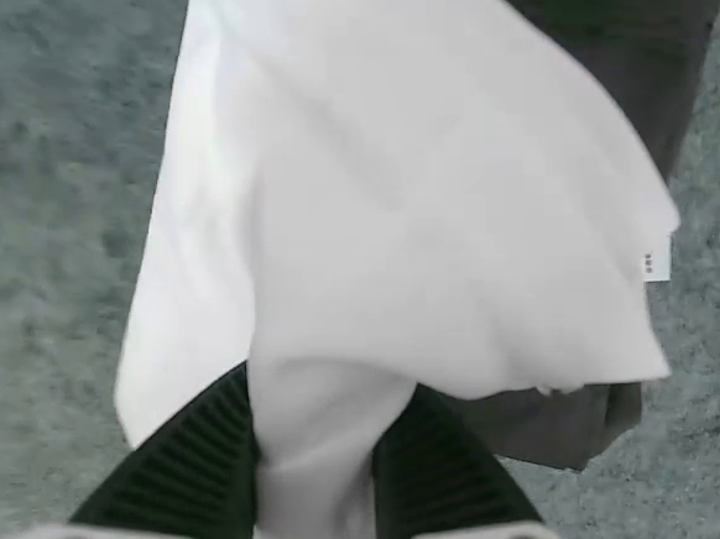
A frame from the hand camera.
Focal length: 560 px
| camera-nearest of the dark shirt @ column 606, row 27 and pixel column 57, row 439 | The dark shirt @ column 606, row 27. |
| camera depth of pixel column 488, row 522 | 3.2in. |
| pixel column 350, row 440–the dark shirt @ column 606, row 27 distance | 4.9in. |
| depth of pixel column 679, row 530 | 10.0in. |
